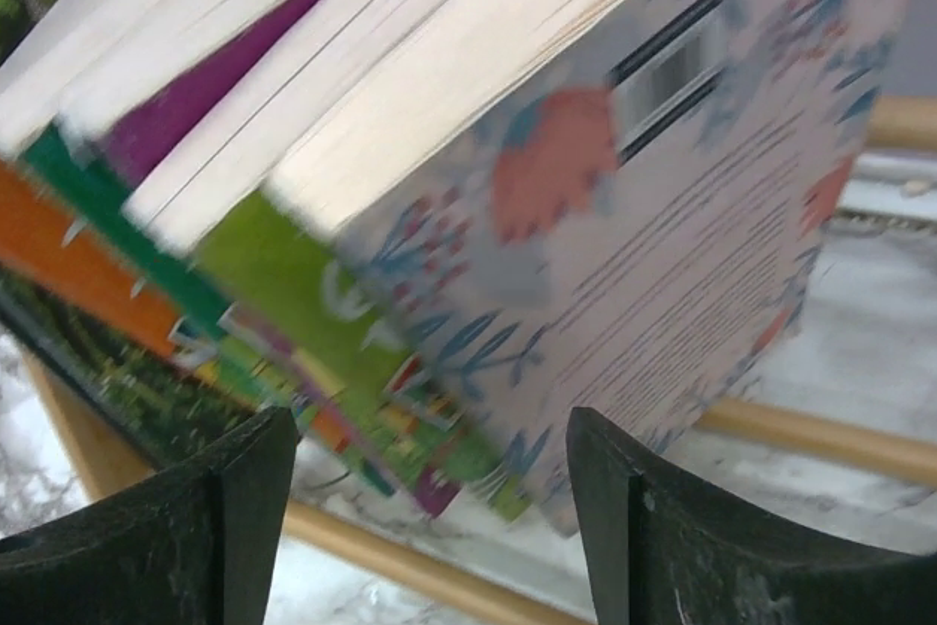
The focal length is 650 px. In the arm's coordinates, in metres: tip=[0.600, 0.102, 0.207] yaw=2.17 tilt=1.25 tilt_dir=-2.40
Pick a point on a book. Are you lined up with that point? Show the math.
Book: at (564, 181)
Where the gripper would land if lowered straight down: (585, 495)
Gap right in the picture ≈ 0.042 m (as if seen from straight overhead; perspective puts the point's pixel left of the landing spot)
Gap up in the picture ≈ 0.030 m
Picture right, in the arm's axes = (cos(yaw), sin(yaw)) = (cos(2.17), sin(2.17)) = (-0.564, 0.826)
Picture up, in the arm's axes = (-sin(yaw), cos(yaw)) = (-0.826, -0.564)
Move = gap right * picture right + gap up * picture up = 0.042 * (-0.564, 0.826) + 0.030 * (-0.826, -0.564) = (-0.048, 0.018) m
New position = tip + move = (0.600, 0.102) + (-0.048, 0.018) = (0.552, 0.120) m
Length of the move = sqrt((-0.048)^2 + 0.018^2) = 0.051 m
Lined up (within 0.02 m)? 0.051 >= 0.02, so no
